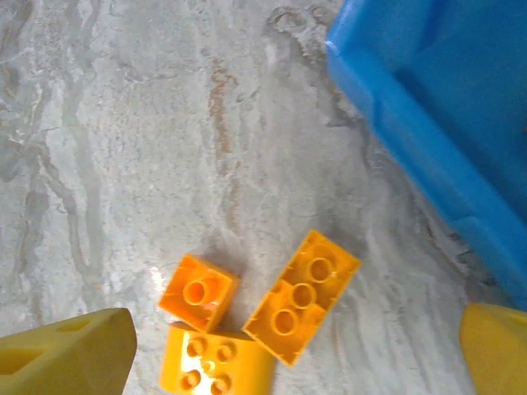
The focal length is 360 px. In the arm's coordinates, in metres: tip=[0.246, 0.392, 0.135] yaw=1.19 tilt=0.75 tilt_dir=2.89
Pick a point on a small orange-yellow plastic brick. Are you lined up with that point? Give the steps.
Small orange-yellow plastic brick: at (286, 321)
Going straight down, the gripper lands at: (320, 312)
Offset right in the image ≈ -0.018 m
Offset up in the image ≈ -0.004 m
Image right, in the arm's axes = (cos(yaw), sin(yaw)) = (cos(1.19), sin(1.19)) = (0.372, 0.928)
Image up, in the arm's axes = (-sin(yaw), cos(yaw)) = (-0.928, 0.372)
Move = offset right · image right + offset up · image up = -0.018 · (0.372, 0.928) + (-0.004) · (-0.928, 0.372) = (-0.003, -0.018) m
Target = tip + move = (0.246, 0.392) + (-0.003, -0.018) = (0.243, 0.374) m
Distance to move = √((-0.003)² + (-0.018)²) = 0.018 m
Lined up (within 0.02 m)? 0.018 < 0.02, so yes
